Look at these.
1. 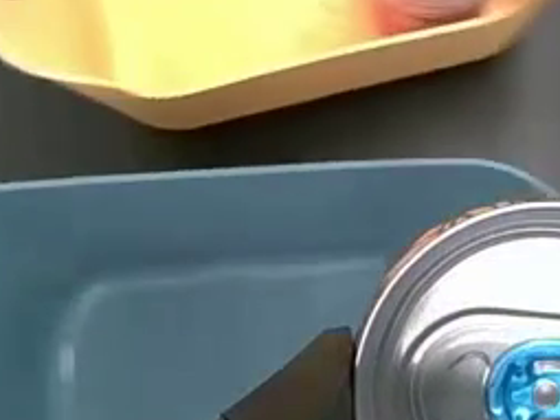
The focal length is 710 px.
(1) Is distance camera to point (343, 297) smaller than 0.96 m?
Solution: Yes
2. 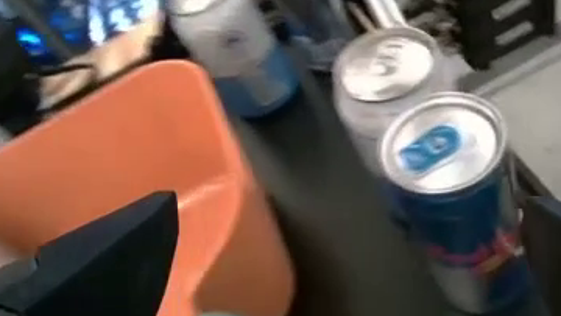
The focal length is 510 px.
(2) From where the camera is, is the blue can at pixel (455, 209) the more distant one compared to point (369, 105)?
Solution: No
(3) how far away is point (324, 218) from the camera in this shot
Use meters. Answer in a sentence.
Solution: The distance from the camera to point (324, 218) is 0.366 m.
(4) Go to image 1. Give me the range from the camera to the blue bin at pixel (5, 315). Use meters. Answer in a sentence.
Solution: Looking through the camera, the blue bin at pixel (5, 315) is about 0.364 m away.
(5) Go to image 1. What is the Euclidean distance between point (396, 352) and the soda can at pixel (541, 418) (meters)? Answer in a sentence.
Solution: Measured in 3D, the distance from point (396, 352) to the soda can at pixel (541, 418) is 0.022 m.
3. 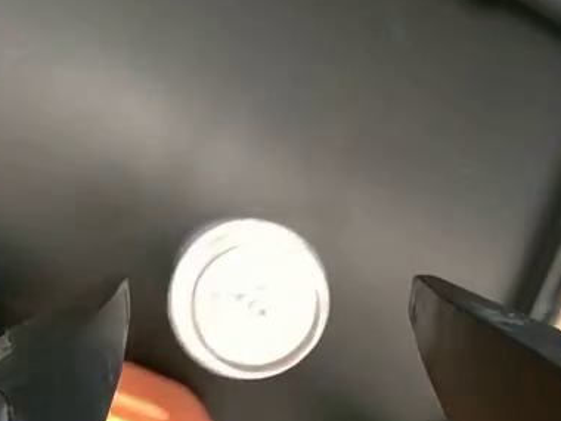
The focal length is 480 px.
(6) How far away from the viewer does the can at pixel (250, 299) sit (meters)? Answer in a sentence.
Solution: The z-distance from the camera to the can at pixel (250, 299) is 0.189 m.
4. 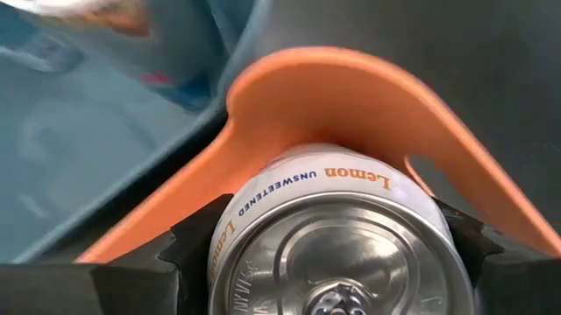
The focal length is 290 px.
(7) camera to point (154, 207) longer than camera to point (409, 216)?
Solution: Yes
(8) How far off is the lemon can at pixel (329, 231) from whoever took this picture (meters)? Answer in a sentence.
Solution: The lemon can at pixel (329, 231) lies at roughly 0.065 m from the camera.
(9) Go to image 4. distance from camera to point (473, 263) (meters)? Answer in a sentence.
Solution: Along the camera's viewing axis, point (473, 263) is 0.065 m out.
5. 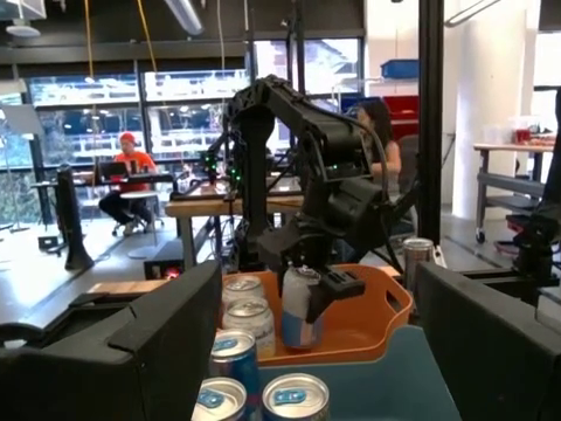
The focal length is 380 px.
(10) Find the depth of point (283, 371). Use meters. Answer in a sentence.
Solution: Point (283, 371) lies at roughly 0.441 m from the camera.
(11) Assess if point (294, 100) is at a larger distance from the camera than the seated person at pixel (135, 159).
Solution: No
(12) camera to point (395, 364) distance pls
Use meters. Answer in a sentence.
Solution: In camera coordinates, point (395, 364) has a depth of 0.434 m.
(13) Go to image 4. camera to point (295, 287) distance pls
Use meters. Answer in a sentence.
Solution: The distance from the camera to point (295, 287) is 0.068 m.
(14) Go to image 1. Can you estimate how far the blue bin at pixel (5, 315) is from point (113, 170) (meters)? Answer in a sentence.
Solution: The segment joining point (113, 170) and the blue bin at pixel (5, 315) has a length of 0.104 m.
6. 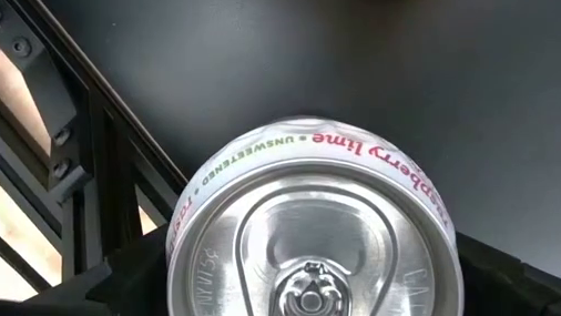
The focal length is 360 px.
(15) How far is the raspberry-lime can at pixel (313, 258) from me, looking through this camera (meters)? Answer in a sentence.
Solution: Relative to the camera, the raspberry-lime can at pixel (313, 258) sits at a depth of 0.074 m.
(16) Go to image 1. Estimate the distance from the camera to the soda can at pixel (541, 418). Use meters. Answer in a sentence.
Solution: As far as I can tell, the soda can at pixel (541, 418) is 0.091 m from the camera.
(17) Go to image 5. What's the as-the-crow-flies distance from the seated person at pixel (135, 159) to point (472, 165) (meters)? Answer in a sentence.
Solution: The vector from the seated person at pixel (135, 159) to point (472, 165) has a length of 3.646 m.
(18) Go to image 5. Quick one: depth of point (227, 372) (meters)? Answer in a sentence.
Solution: From the lens, point (227, 372) is about 0.362 m away.
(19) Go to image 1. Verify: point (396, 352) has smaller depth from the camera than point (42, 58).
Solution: Yes
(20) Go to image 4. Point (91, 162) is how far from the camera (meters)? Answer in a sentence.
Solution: Relative to the camera, point (91, 162) sits at a depth of 0.206 m.
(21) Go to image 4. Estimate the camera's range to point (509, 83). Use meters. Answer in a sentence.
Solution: As far as I can tell, point (509, 83) is 0.213 m from the camera.
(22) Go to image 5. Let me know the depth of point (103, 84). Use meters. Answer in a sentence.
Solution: The camera sees point (103, 84) at a depth of 4.364 m.
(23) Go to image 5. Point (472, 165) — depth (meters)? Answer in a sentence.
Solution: From the lens, point (472, 165) is about 4.141 m away.
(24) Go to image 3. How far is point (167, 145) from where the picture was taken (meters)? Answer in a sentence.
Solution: Measured from the camera, point (167, 145) is 0.303 m away.
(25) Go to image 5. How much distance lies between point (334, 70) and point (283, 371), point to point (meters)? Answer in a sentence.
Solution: Between point (334, 70) and point (283, 371), the distance is 4.902 m.
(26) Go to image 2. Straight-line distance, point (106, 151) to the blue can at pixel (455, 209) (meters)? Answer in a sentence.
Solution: The segment joining point (106, 151) and the blue can at pixel (455, 209) has a length of 0.280 m.
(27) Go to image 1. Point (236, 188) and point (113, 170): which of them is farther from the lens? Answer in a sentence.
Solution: Checking point (236, 188) against point (113, 170), the farther from the camera turns out to be point (113, 170).
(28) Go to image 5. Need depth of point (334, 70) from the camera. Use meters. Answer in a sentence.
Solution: From the lens, point (334, 70) is about 4.869 m away.
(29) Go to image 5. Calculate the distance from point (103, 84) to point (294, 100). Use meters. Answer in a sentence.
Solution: Point (103, 84) and point (294, 100) are 4.511 m apart.
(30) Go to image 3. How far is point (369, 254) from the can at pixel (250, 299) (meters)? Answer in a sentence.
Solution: The Euclidean distance from point (369, 254) to the can at pixel (250, 299) measures 0.157 m.
